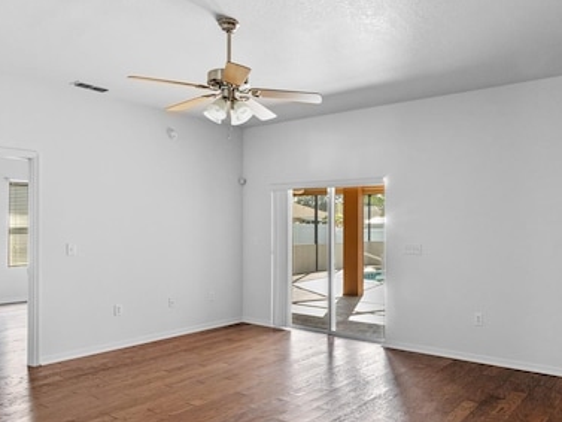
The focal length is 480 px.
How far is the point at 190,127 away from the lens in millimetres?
6425

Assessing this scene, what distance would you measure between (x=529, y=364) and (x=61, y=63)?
501 centimetres

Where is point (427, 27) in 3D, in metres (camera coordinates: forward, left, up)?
(3.31, -1.02, 1.28)

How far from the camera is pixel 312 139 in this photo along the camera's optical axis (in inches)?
245

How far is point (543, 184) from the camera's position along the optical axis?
425 cm

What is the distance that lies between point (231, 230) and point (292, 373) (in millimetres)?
2851

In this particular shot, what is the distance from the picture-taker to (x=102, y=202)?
18.4 feet

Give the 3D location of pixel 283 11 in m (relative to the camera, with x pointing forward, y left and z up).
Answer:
(3.18, -0.03, 1.28)

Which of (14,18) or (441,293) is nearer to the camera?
(14,18)

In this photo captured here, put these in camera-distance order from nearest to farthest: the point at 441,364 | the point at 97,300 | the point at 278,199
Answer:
1. the point at 441,364
2. the point at 97,300
3. the point at 278,199

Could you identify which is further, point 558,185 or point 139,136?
point 139,136

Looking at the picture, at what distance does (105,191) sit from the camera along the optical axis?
562 centimetres

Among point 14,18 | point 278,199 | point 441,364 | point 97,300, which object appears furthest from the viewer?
point 278,199

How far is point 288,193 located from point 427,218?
2145 mm

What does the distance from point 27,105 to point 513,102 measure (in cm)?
468

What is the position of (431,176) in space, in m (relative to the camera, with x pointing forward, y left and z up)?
(5.06, -1.63, 0.37)

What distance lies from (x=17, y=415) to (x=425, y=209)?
4.00 m

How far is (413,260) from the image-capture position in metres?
5.18

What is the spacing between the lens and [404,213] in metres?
5.27

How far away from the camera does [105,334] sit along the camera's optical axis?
557 centimetres

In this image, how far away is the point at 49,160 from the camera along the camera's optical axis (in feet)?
17.1

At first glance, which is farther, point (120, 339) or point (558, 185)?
point (120, 339)

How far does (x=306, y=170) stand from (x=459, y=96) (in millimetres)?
2181
